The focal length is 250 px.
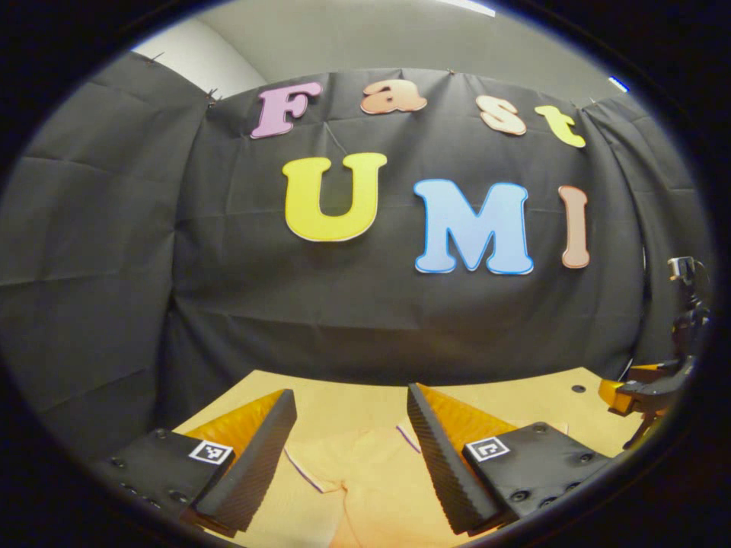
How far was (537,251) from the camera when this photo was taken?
2.203 ft

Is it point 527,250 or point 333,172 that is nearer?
point 527,250

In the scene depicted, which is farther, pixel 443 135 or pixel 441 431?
pixel 443 135

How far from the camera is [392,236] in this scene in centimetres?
74.4

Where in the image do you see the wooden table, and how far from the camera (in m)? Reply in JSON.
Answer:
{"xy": [533, 396], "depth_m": 0.517}

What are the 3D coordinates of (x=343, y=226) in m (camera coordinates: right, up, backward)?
(-0.068, 0.174, -0.766)

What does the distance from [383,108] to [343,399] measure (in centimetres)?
119.4

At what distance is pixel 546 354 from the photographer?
25.41 inches

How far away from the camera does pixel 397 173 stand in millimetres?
757

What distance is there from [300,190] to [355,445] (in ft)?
2.83

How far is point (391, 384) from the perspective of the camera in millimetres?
720

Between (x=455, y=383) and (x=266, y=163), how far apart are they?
1132 millimetres

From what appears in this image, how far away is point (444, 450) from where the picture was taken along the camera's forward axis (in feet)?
0.22

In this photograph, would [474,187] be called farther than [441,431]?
Yes

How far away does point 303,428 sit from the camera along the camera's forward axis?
454mm

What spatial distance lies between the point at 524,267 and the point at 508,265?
63 millimetres

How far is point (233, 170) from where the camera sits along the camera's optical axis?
0.81 meters

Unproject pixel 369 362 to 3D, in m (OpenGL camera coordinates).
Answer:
(0.016, -0.321, -0.732)
